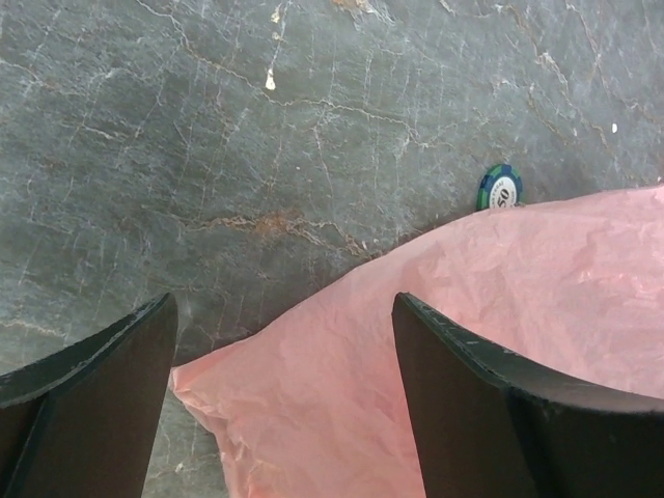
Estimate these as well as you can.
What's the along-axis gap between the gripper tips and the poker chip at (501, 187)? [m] 0.112 metres
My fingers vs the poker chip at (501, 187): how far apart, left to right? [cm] 12.5 centimetres right
